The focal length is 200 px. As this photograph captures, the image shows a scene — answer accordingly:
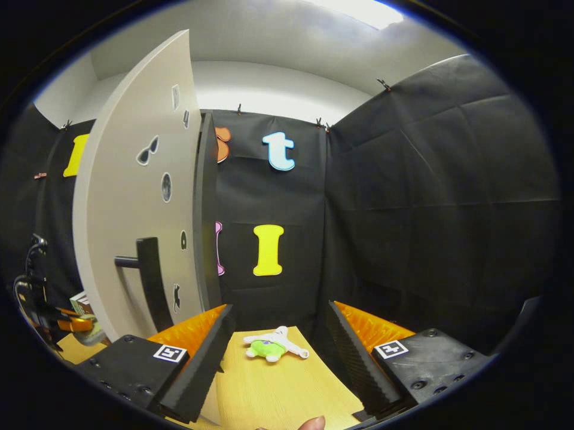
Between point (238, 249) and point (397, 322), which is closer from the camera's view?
point (397, 322)

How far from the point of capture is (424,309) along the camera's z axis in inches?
18.28

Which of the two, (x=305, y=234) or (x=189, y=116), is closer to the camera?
(x=189, y=116)

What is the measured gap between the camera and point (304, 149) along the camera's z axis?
1.096m

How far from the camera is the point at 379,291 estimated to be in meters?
0.682

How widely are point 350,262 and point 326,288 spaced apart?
0.282 meters

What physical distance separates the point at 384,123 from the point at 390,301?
84.2 cm

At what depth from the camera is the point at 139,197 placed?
14.1 cm

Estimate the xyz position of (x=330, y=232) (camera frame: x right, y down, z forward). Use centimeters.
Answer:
(24.8, 10.8, 106.0)

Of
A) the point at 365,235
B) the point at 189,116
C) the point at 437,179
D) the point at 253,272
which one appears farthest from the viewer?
the point at 253,272

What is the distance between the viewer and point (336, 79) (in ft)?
4.543

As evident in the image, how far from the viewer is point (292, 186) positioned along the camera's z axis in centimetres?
104.7

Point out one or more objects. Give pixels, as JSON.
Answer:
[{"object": "worktop", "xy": [263, 394]}]

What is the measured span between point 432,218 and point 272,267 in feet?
2.633

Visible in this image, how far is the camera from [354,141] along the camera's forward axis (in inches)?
34.93

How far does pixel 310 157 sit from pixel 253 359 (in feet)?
3.911

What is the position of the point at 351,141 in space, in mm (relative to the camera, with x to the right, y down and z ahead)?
(342, -437, 901)

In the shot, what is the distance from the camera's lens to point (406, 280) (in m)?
0.566
